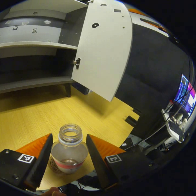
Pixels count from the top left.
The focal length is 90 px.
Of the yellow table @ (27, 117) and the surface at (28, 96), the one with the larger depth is the surface at (28, 96).
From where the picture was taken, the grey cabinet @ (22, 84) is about 216 millimeters away.
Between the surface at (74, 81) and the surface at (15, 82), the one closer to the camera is the surface at (15, 82).
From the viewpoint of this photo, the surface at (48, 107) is 310 millimeters away.
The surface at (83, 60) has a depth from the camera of 315 millimeters.
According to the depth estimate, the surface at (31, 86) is 237 millimeters from the camera.
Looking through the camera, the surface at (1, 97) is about 222 millimeters away.
